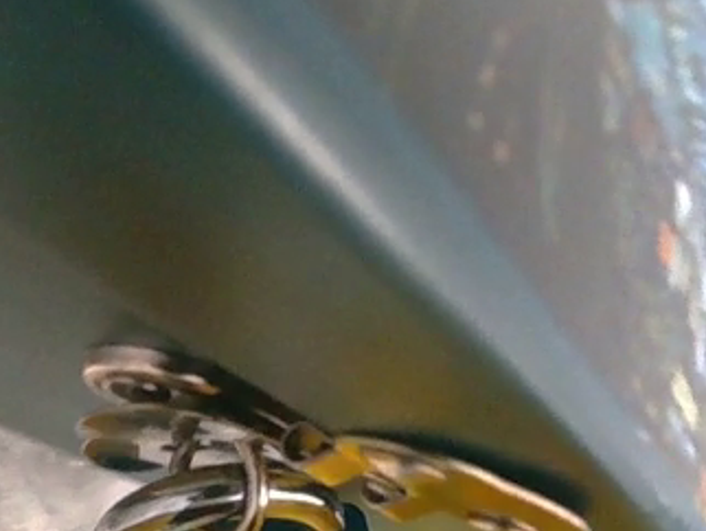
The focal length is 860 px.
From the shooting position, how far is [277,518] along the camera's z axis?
0.081 metres

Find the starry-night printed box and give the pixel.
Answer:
(479, 84)

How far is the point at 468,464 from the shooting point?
0.077 m

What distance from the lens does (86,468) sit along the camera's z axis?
0.572 feet

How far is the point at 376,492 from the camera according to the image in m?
0.084

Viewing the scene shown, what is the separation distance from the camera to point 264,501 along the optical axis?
7.8 cm
